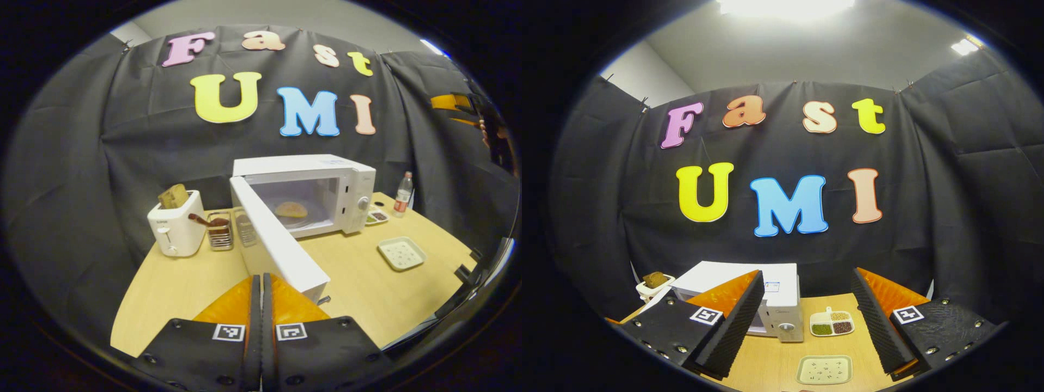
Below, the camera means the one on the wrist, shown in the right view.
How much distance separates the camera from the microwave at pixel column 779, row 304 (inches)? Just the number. 14.0
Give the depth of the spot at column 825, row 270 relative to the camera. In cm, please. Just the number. 75.1
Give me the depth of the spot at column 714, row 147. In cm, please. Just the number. 79.9
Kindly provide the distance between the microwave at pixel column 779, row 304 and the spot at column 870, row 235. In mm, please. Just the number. 598
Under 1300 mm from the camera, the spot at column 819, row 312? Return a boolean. True
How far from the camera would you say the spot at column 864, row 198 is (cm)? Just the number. 76.4
